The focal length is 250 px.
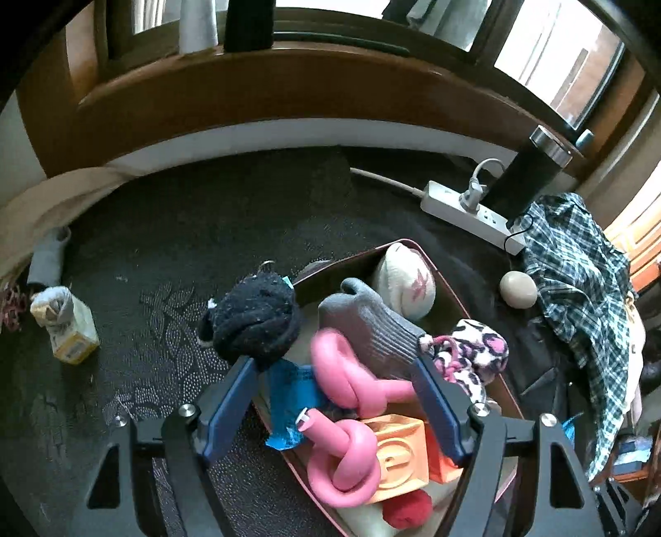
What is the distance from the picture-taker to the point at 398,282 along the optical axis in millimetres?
193

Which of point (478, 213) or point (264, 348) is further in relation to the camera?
point (478, 213)

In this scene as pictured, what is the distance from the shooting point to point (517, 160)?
0.892ft

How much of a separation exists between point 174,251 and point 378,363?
0.234 meters

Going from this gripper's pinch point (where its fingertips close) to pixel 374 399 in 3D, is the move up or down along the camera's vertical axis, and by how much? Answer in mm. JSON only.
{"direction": "down", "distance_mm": 27}

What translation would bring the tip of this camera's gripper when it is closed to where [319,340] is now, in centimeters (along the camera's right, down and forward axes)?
(-0.8, -0.6, 1.5)

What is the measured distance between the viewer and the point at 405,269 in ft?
0.629

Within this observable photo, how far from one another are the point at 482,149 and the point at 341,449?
61.6 centimetres

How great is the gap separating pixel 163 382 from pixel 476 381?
249 mm

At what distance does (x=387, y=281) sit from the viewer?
201mm

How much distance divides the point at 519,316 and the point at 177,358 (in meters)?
0.408

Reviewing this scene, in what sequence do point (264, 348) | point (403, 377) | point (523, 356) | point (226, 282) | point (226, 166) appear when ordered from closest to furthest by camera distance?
point (264, 348), point (403, 377), point (226, 282), point (523, 356), point (226, 166)

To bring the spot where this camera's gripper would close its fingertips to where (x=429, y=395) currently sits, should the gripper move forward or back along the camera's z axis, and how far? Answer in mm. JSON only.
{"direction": "back", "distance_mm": 42}

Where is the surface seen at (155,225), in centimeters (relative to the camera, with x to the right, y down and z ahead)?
(-21.4, -7.8, 24.4)

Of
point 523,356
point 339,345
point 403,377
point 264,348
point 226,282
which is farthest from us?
point 523,356

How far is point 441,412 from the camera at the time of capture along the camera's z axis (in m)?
0.076

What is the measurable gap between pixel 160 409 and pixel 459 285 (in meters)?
0.345

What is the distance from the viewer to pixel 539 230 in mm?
357

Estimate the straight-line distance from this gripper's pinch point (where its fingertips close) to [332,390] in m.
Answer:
0.020

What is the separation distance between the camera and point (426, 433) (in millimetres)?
149

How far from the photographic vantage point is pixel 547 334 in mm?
278

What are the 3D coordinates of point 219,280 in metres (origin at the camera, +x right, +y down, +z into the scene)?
(-0.112, -0.010, 0.232)

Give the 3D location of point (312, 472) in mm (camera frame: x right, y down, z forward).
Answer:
(-13, 110, 125)

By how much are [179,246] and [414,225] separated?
0.286m

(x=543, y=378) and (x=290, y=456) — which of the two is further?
(x=543, y=378)

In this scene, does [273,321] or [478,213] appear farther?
[478,213]

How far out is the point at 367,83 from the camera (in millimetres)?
271
